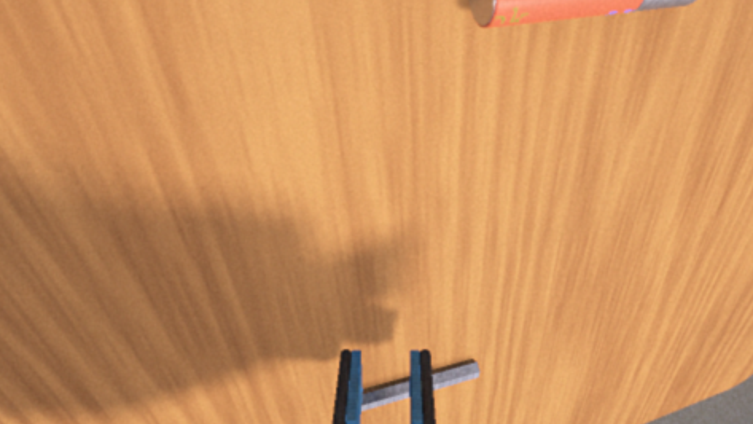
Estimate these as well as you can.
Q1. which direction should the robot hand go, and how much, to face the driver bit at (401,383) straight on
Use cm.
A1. Right 0.4 cm, down 2.0 cm

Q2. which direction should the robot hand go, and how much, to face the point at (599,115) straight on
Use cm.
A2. Right 5.0 cm, up 6.3 cm

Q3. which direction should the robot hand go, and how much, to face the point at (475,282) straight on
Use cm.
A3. Right 2.4 cm, up 1.5 cm

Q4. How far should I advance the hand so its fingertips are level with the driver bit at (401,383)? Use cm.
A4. 1.6 cm

